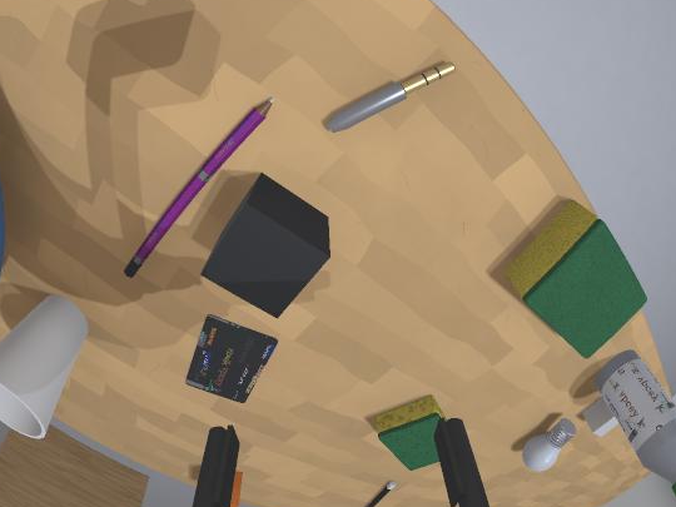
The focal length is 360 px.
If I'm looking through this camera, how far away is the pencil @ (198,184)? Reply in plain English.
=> About 18.5 centimeters from the camera.
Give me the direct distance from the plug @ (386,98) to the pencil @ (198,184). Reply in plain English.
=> Approximately 10.7 centimeters.
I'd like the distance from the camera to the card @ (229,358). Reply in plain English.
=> The camera is 25.8 centimeters from the card @ (229,358).
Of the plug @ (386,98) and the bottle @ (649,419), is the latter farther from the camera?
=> Yes.
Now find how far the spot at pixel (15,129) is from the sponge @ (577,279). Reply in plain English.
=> About 37.4 centimeters.
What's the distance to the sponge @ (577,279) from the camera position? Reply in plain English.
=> The camera is 19.4 centimeters from the sponge @ (577,279).
